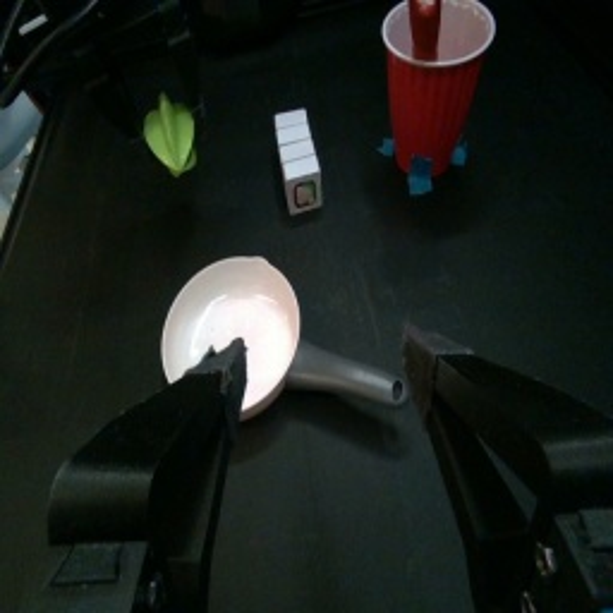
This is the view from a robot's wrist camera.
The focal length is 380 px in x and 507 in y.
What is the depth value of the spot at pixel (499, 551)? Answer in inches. 3.9
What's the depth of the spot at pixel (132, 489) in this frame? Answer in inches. 2.8
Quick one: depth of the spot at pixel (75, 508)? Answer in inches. 2.7
